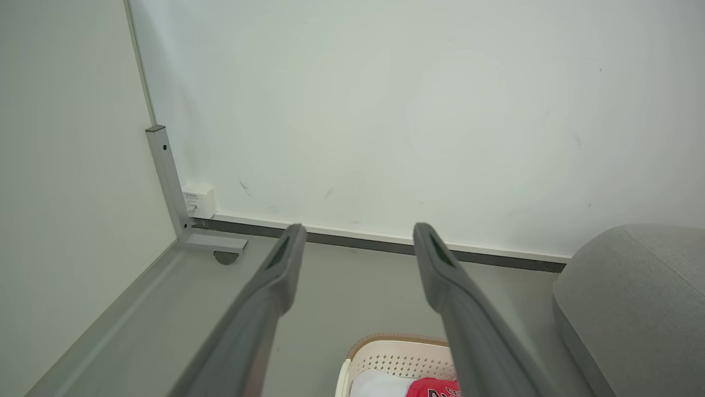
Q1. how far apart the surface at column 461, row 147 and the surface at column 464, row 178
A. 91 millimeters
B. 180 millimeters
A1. A.

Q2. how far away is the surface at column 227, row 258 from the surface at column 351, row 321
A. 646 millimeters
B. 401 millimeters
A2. B.

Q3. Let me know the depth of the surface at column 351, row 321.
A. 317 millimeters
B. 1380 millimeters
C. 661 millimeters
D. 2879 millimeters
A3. C.

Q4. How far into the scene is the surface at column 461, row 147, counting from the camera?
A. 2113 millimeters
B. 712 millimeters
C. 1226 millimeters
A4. B.

